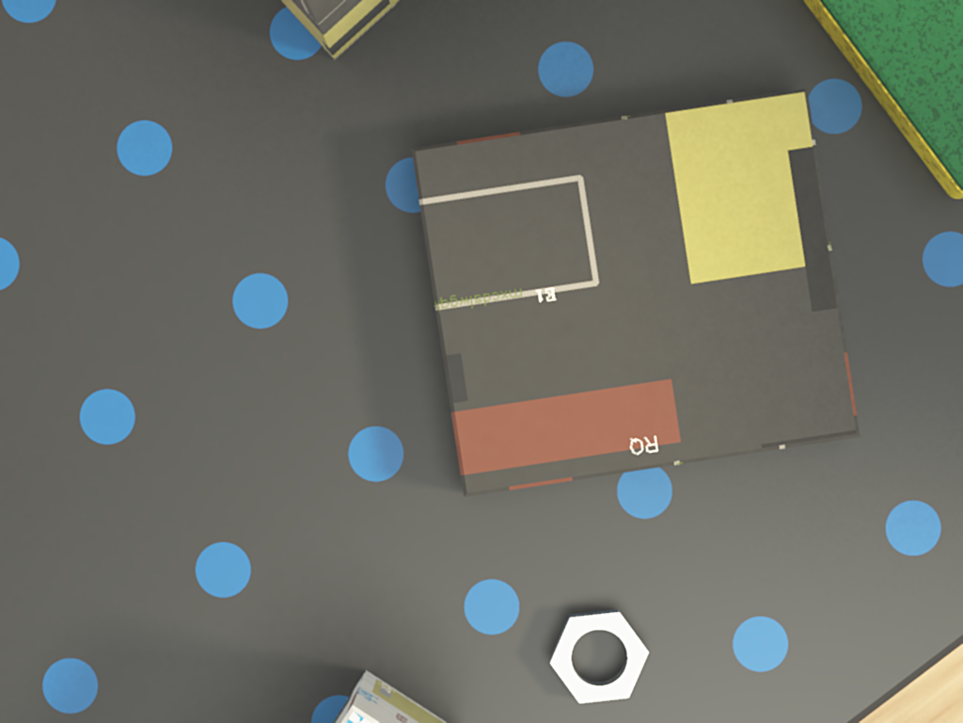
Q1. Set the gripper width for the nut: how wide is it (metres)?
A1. 0.019 metres

